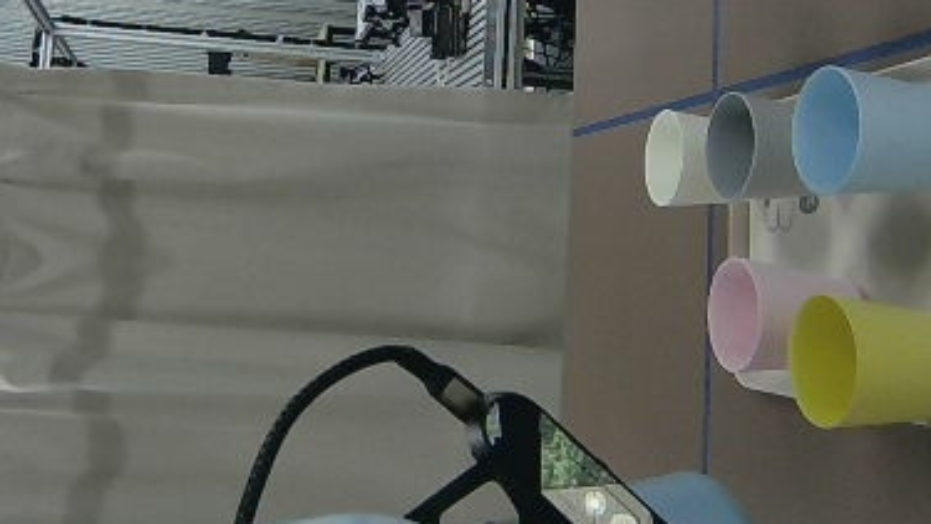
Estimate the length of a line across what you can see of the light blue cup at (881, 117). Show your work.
Actual size ≈ 6.4 cm
Edge pixels: (881, 78), (881, 189)
Size in pixels = 189 - 78 = 111 px
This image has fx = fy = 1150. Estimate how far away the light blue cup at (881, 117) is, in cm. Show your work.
Distance from the camera = focal length * actual size / size in pixels = 1150 * 6.4 / 111 = 66.3 cm
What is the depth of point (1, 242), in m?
1.883
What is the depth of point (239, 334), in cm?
191.6
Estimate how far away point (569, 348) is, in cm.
135.2
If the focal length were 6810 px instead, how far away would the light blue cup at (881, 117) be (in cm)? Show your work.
Distance from the camera = focal length * actual size / size in pixels = 6810 * 6.4 / 111 = 392.6 cm
